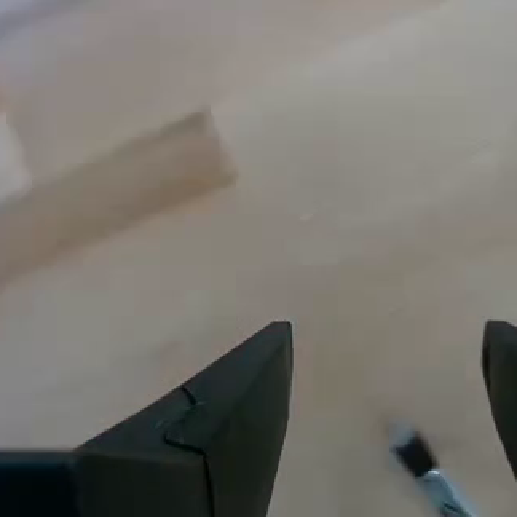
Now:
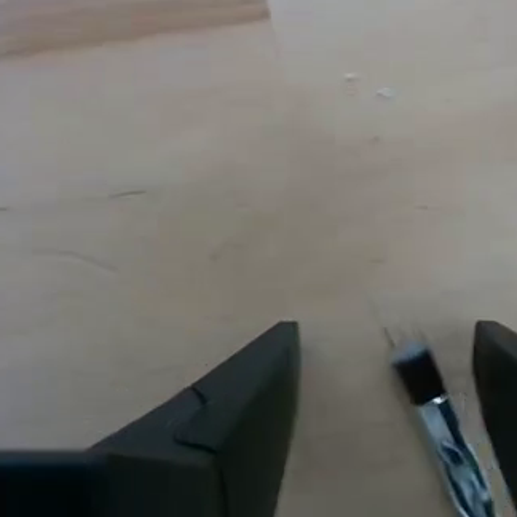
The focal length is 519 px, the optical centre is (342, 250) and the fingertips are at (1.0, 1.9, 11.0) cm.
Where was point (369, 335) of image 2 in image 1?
[371, 429]
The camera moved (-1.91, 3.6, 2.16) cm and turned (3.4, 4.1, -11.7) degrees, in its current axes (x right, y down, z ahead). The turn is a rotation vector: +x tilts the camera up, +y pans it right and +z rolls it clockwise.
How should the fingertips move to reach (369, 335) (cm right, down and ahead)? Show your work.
Match in image 1: (371, 429)
Lens distortion: small
With the camera's turn undone = (371, 429) rotated by (-3.4, -4.1, 11.7) degrees = (293, 463)
Parallax in y = 463 - 335 = 128 px
Pixels from centre = 463 - 250 = 213 px
Depth = (focal length * move down - pixels from centre * move ahead) / parallax = (519 * 3.6 - 213 * 2.16) / 128 = (1868.4 - 460.08) / 128 = 1408.32 / 128 = 11.0 cm
Right of the camera = (x - centre x) * depth / focal length = (369 - 342) * 11.0 / 519 = 0.6 cm
Down from the camera = (y - centre y) * depth / focal length = (335 - 250) * 11.0 / 519 = 1.8 cm
From the fingertips = (right, down, depth) - fingertips = (0.6, 1.8, 11.0) - (1.0, 1.9, 11.0) = (-0.4, -0.1, 0.0) cm
Between the fingers? yes
